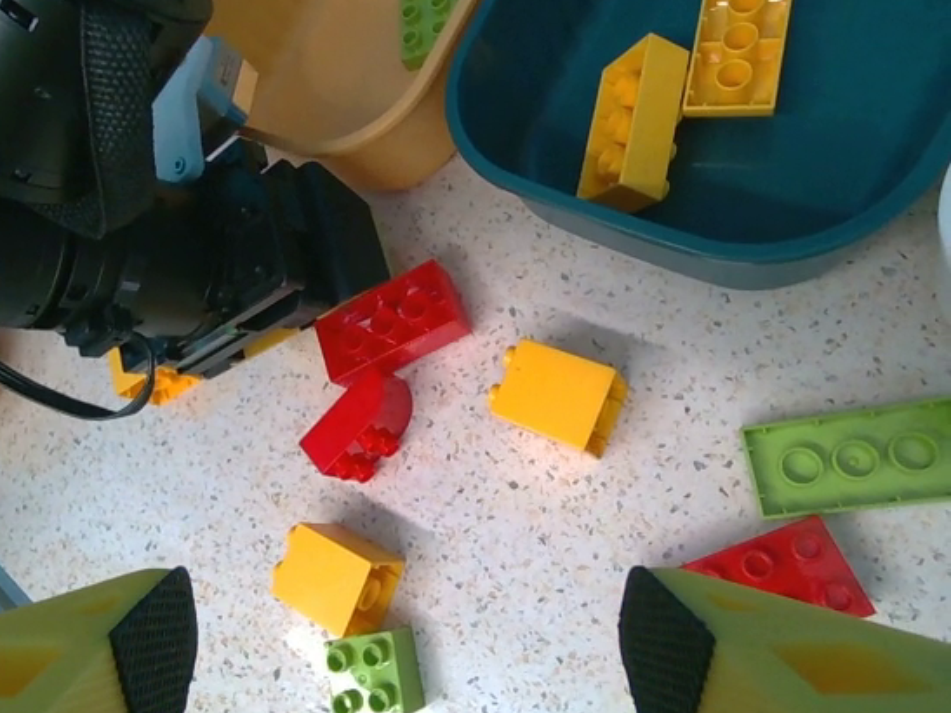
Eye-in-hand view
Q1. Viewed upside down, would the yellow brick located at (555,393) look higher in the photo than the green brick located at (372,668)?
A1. no

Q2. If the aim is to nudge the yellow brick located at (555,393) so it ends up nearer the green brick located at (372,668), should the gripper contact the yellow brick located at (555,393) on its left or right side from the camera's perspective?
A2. right

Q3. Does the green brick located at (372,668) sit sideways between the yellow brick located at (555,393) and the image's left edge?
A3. yes

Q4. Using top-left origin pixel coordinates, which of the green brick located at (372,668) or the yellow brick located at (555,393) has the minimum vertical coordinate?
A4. the yellow brick

